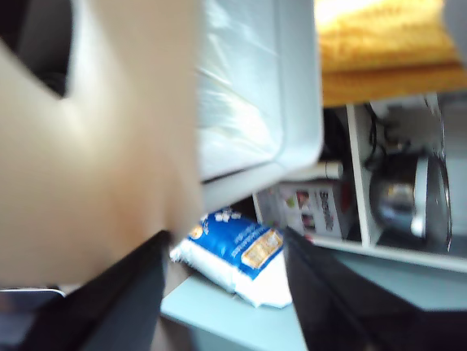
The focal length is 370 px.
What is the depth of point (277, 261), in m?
0.989
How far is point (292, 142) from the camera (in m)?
0.286
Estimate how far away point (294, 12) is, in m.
0.281
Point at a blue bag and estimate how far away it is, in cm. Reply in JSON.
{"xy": [231, 257], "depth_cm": 100.6}
